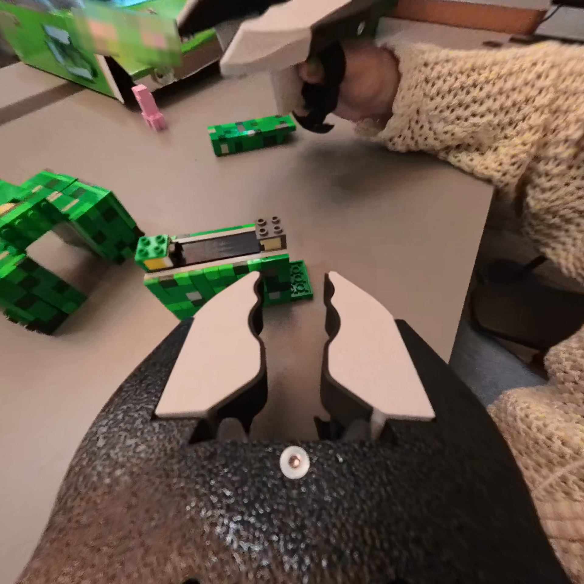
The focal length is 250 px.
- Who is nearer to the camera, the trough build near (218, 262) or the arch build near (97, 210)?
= trough build
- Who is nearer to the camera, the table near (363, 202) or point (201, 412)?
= point (201, 412)
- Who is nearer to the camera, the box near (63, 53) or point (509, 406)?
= point (509, 406)
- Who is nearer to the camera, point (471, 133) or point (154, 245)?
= point (154, 245)
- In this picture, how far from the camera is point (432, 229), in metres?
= 0.217
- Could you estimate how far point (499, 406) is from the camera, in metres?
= 0.222
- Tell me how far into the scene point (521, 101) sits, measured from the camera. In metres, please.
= 0.207
